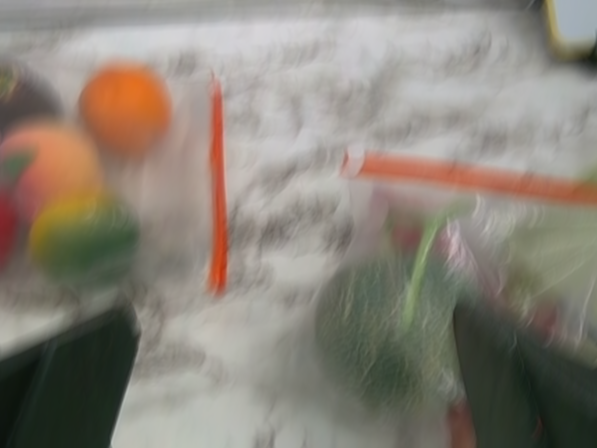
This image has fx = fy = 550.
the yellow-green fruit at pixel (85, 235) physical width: 8 cm
